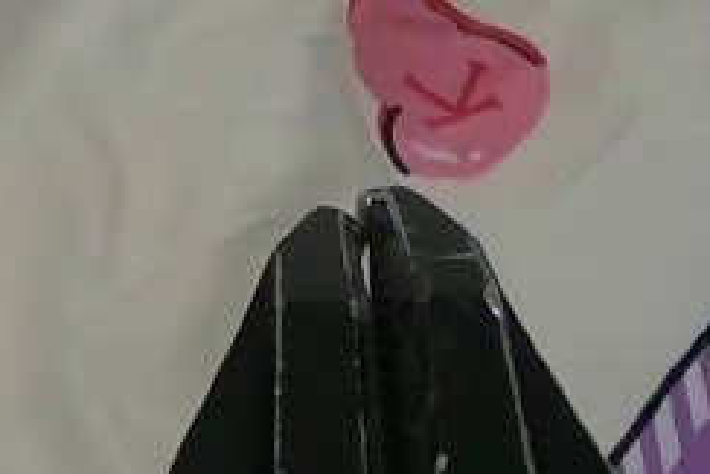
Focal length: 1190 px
Does the pink heart fit in 10 centimetres of space side to side?
Answer:
Yes.
How far into the scene is the pink heart, counting from the camera? (in cm)
Answer:
Maybe 32.8 centimetres.
